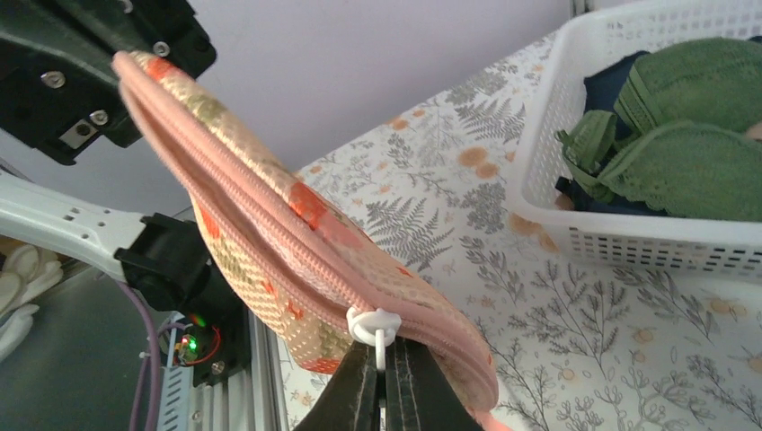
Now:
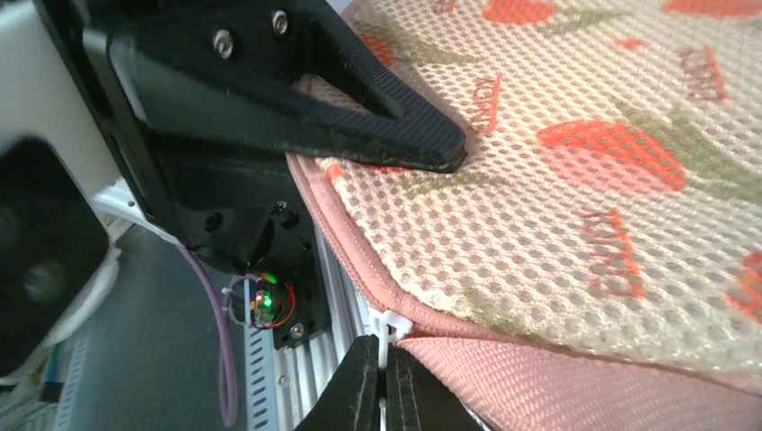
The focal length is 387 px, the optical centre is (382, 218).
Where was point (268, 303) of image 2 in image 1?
[193, 344]
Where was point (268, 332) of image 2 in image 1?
[189, 370]
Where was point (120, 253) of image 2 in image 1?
[37, 310]
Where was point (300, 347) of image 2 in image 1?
[218, 384]
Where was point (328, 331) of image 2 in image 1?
[247, 370]
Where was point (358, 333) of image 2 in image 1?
[275, 368]
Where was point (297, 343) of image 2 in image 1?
[216, 380]
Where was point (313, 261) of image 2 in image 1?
[241, 309]
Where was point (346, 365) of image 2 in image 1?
on the gripper
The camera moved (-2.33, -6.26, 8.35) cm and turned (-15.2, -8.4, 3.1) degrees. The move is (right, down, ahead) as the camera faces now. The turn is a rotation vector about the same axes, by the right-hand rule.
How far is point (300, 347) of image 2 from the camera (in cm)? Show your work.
Same point in image 1: (218, 384)
Lens distortion: small
With the camera's turn undone = (218, 384) rotated by (15.2, 8.4, -3.1) degrees = (296, 274)
Disparity in y = 274 - 347 = -73 px
Pixels from centre = 274 - 218 = 56 px
Depth = (focal length * move down - pixels from centre * move ahead) / disparity = (387 * (-6.26) - 56 * 8.35) / (-73) = (-2422.62 - 467.6) / (-73) = -2890.22 / (-73) = 39.6 cm
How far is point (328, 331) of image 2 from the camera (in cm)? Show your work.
Same point in image 1: (247, 370)
Lens distortion: small
With the camera's turn undone = (247, 370) rotated by (15.2, 8.4, -3.1) degrees = (320, 262)
Disparity in y = 262 - 331 = -69 px
Pixels from centre = 262 - 218 = 44 px
Depth = (focal length * move down - pixels from centre * move ahead) / disparity = (387 * (-6.26) - 44 * 8.35) / (-69) = (-2422.62 - 367.4) / (-69) = -2790.02 / (-69) = 40.4 cm
